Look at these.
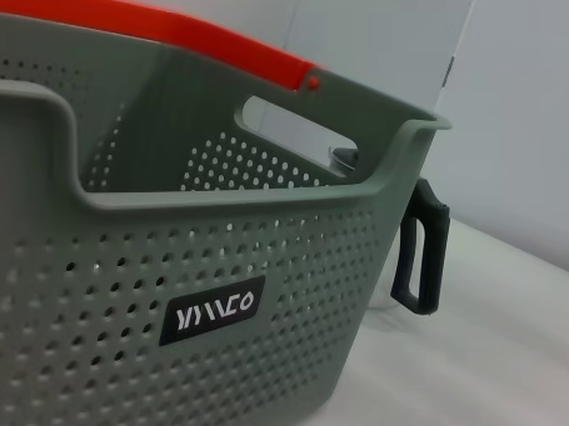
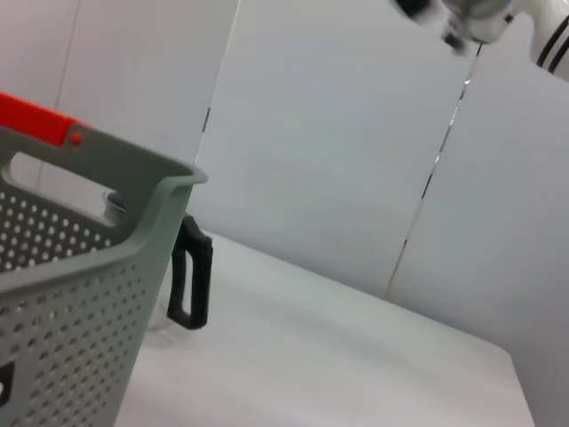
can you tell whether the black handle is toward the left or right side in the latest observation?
Left
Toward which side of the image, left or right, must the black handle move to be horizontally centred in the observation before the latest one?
Left
